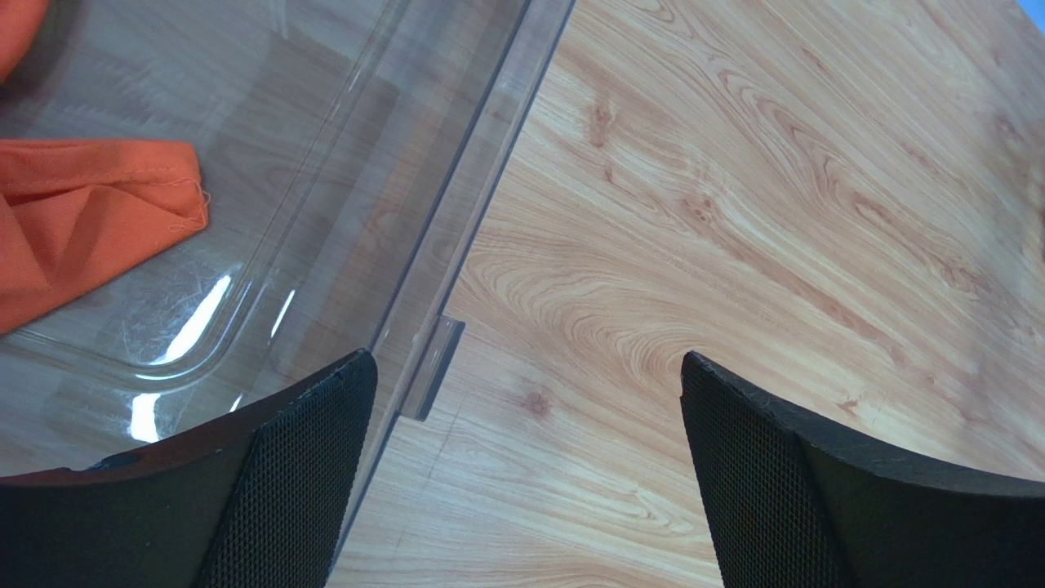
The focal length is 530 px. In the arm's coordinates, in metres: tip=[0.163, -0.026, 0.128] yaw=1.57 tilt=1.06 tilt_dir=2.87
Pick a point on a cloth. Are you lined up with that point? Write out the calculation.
Cloth: pixel (103, 201)
Going straight down, the gripper lands at: (420, 363)
Error right in the picture ≈ -0.127 m
Error up in the picture ≈ 0.058 m
Picture right, in the arm's axes = (cos(yaw), sin(yaw)) = (cos(1.57), sin(1.57)) = (0.001, 1.000)
Picture up, in the arm's axes = (-sin(yaw), cos(yaw)) = (-1.000, 0.001)
Move = error right * picture right + error up * picture up = -0.127 * (0.001, 1.000) + 0.058 * (-1.000, 0.001) = (-0.058, -0.127) m
Target = tip + move = (0.163, -0.026) + (-0.058, -0.127) = (0.105, -0.153) m
Distance to move = sqrt((-0.058)^2 + (-0.127)^2) = 0.140 m
Lined up (within 0.02 m)? 0.140 >= 0.02, so no
